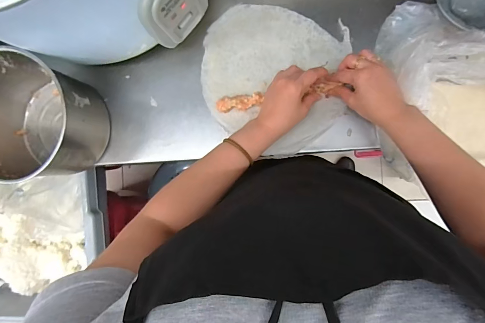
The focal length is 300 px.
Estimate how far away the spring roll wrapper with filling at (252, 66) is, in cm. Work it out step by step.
Endpoints: (276, 6), (276, 156)
True size ≈ 25.3 cm
Size in the image = 156 - 6 = 150 px
Depth = focal length · true size / size in the image = 300 · 25.3 / 150 = 50.6 cm
